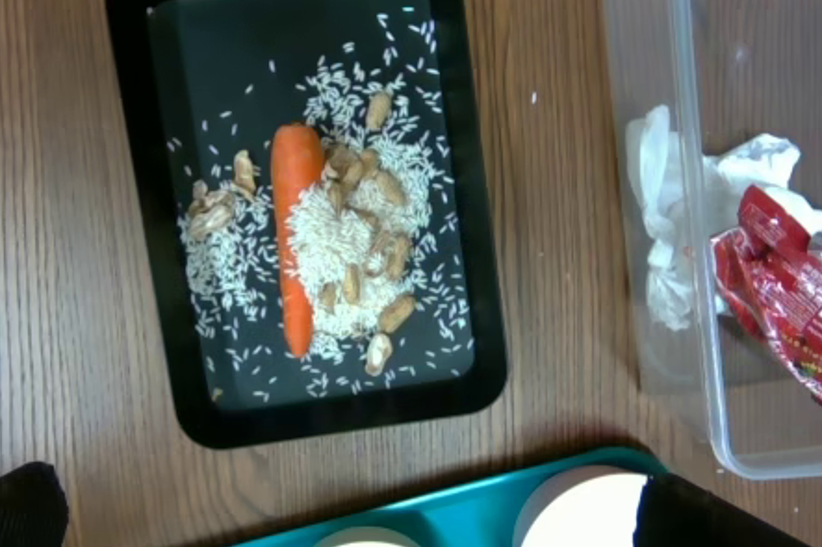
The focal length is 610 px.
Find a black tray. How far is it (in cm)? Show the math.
Position in the image: (158, 228)
Opposite edges: (139, 206), (484, 163)
Size in the image = sqrt((484 - 139)^2 + (206 - 163)^2) = 348 px
Real size: about 20.5 cm
Distance from the camera = focal length * real size / size in the image = 610 * 20.5 / 348 = 35.9 cm
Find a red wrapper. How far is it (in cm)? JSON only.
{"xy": [806, 303], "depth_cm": 30.4}
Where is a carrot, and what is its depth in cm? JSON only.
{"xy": [295, 171], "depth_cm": 33.0}
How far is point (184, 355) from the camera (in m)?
0.36
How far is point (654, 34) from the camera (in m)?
0.30
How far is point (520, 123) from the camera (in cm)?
36.1
